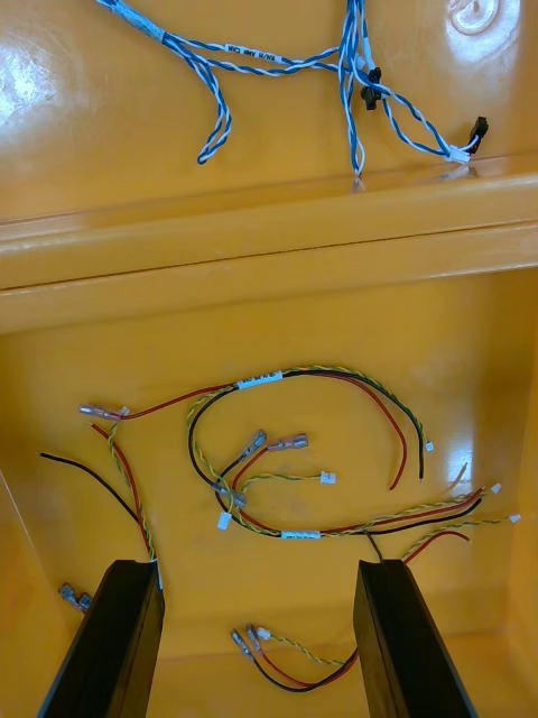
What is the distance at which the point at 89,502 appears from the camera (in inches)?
10.26

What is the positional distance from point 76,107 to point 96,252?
8.5 centimetres

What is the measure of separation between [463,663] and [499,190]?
0.307 m

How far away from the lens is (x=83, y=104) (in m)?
0.183

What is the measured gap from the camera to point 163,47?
0.575 feet

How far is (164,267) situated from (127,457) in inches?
5.53

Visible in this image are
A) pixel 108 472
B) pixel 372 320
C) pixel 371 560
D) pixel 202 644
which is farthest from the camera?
pixel 202 644

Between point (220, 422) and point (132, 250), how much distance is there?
12.1 centimetres

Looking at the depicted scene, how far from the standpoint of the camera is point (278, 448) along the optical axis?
24.7cm

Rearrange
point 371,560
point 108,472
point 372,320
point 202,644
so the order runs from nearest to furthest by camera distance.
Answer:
point 372,320 < point 108,472 < point 371,560 < point 202,644

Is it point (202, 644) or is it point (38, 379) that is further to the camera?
point (202, 644)

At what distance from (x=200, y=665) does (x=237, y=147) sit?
1.092 ft

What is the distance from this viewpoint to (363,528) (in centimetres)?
27.0

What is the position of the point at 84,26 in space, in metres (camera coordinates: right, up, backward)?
(-0.069, 0.131, -0.172)

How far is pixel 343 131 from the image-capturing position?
0.618 feet

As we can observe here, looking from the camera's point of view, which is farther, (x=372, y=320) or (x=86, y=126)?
(x=372, y=320)

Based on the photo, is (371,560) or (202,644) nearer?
(371,560)

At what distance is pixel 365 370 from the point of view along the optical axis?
0.755 feet

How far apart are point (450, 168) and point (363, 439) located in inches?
5.55

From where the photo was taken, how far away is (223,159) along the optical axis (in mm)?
192

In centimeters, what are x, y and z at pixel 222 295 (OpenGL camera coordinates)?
(-1.2, 2.1, -14.9)

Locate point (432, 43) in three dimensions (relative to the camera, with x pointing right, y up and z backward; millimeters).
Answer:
(70, 127, -176)

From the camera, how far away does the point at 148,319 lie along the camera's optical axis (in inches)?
8.59
